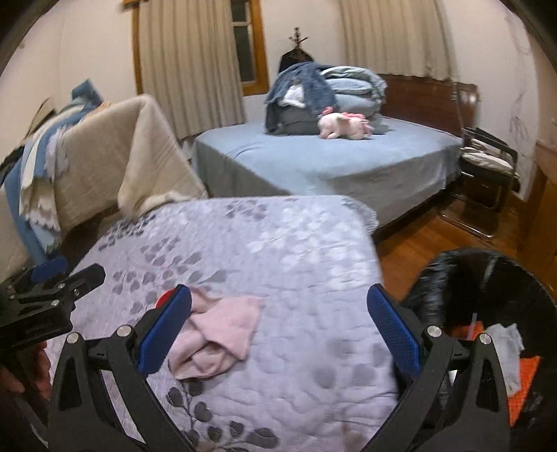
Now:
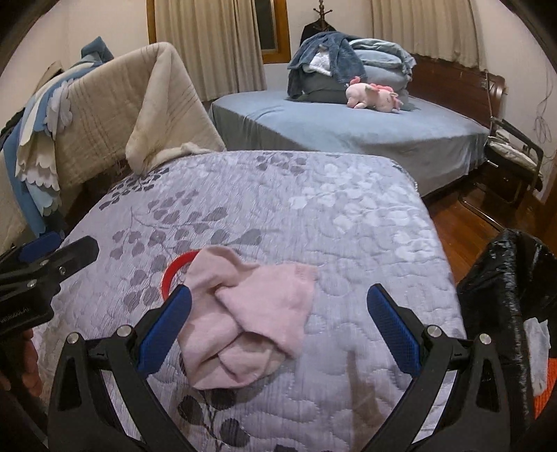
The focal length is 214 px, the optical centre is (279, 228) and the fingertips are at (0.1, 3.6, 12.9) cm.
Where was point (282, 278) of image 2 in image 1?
[236, 306]
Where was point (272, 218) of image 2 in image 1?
[235, 260]
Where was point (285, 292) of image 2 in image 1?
[237, 316]
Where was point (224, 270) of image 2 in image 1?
[195, 302]
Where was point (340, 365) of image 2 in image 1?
[275, 367]
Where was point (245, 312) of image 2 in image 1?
[207, 329]
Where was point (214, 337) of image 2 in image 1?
[188, 344]
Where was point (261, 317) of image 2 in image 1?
[218, 332]
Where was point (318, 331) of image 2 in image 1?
[260, 343]
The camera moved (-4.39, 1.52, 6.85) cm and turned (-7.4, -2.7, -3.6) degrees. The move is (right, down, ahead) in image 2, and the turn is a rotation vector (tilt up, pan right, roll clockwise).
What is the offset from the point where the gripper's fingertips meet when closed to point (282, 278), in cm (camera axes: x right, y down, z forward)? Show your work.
Same point in image 1: (236, 306)
Lens distortion: too large to triangulate
Estimated depth ≈ 16.3 cm
Right of the camera = (x - centre x) * depth / focal length = (282 - 279) * 16.3 / 214 = 0.2 cm
Down from the camera = (y - centre y) * depth / focal length = (278 - 228) * 16.3 / 214 = 3.8 cm
Offset = (right, down, depth) - fingertips = (0.2, 3.8, 16.3) - (0.1, 3.6, 12.9) = (0.1, 0.2, 3.4) cm
Is that point where the fingertips would close? no
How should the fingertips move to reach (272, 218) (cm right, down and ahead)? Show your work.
Same point in image 1: (235, 260)
Lens distortion: too large to triangulate
Estimated depth ≈ 24.1 cm
Right of the camera = (x - centre x) * depth / focal length = (272 - 279) * 24.1 / 214 = -0.8 cm
Down from the camera = (y - centre y) * depth / focal length = (218 - 228) * 24.1 / 214 = -1.1 cm
Offset = (right, down, depth) - fingertips = (-0.8, -1.1, 24.1) - (0.1, 3.6, 12.9) = (-0.9, -4.7, 11.2) cm
Is that point where the fingertips would close? no
